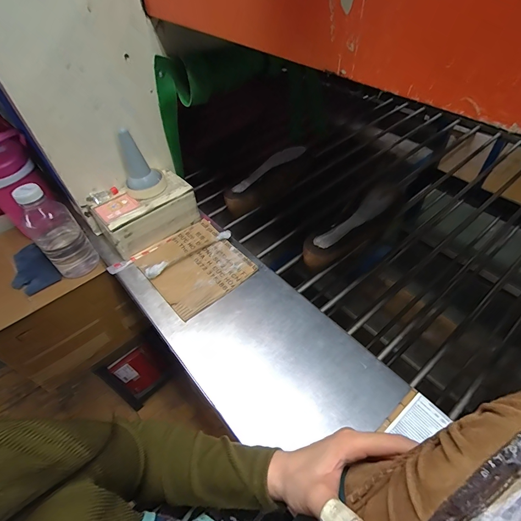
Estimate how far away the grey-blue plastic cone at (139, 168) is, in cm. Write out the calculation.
Edge pixels: (119, 130), (153, 197)
Physical size ≈ 14.9 cm
Size in pixels = √((153 − 119)² + (197 − 130)²) = 75 px
Focal length ≈ 320 px
Depth = focal length × physical size / size in pixels = 320 × 14.9 / 75 = 63.6 cm
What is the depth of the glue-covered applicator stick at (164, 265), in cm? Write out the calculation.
Edge pixels: (144, 275), (231, 234)
Physical size ≈ 19.5 cm
Size in pixels = √((231 − 144)² + (275 − 234)²) = 96 px
Depth = focal length × physical size / size in pixels = 320 × 19.5 / 96 = 65.0 cm
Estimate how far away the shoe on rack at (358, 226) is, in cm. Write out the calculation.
Edge pixels: (306, 265), (403, 190)
Physical size ≈ 26.7 cm
Size in pixels = √((403 − 306)² + (265 − 190)²) = 123 px
Depth = focal length × physical size / size in pixels = 320 × 26.7 / 123 = 69.5 cm
